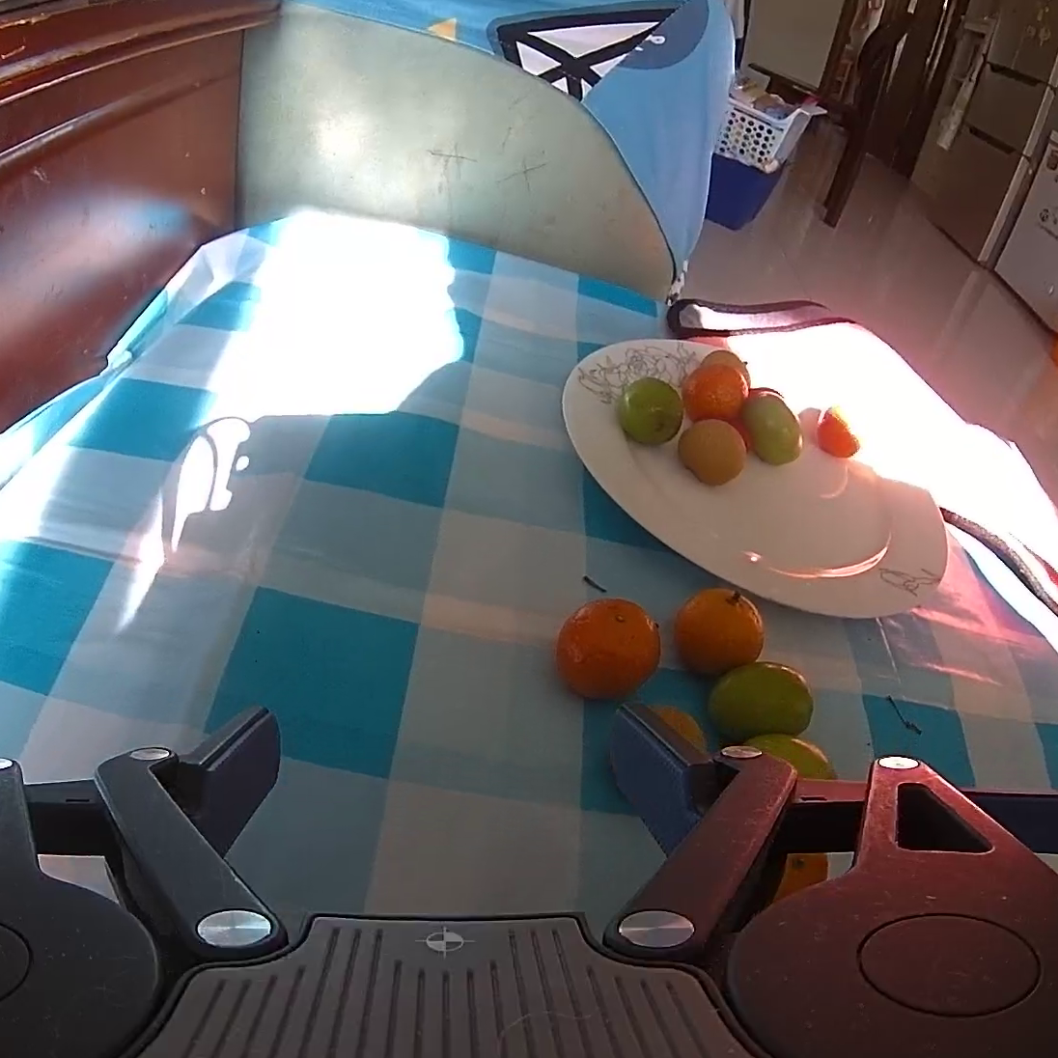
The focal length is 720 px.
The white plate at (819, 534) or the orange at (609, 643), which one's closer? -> orange
